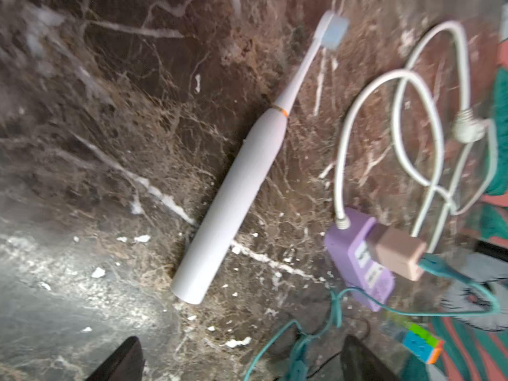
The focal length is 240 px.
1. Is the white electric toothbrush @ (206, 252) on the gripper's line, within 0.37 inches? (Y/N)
N
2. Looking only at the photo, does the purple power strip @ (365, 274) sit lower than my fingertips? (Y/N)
N
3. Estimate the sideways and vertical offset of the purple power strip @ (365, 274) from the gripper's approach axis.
5.8 inches to the right and 4.0 inches down
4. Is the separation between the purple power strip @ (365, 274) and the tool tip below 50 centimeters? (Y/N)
Y
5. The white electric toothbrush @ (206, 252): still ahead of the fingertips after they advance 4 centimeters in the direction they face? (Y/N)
Y
